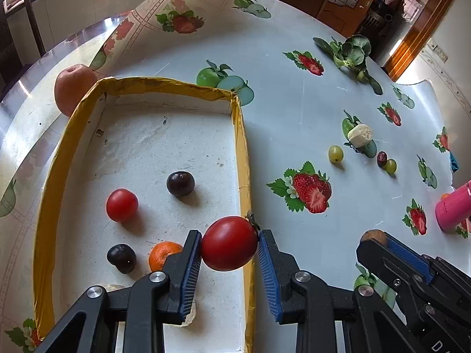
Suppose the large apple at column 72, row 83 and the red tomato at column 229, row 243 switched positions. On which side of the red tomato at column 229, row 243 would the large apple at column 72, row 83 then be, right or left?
Right
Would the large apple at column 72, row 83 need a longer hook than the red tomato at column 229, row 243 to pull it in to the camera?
Yes
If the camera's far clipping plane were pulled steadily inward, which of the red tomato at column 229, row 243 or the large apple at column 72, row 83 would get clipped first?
The large apple
